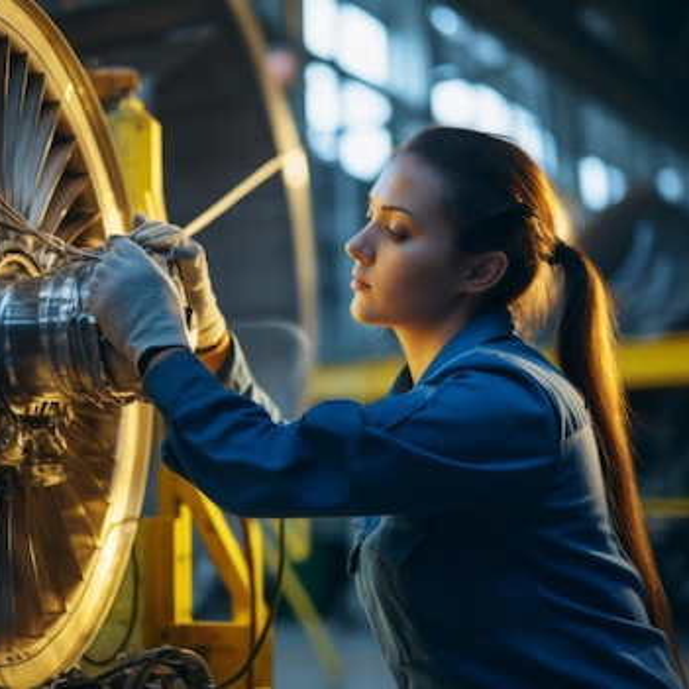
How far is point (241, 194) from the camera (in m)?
2.129
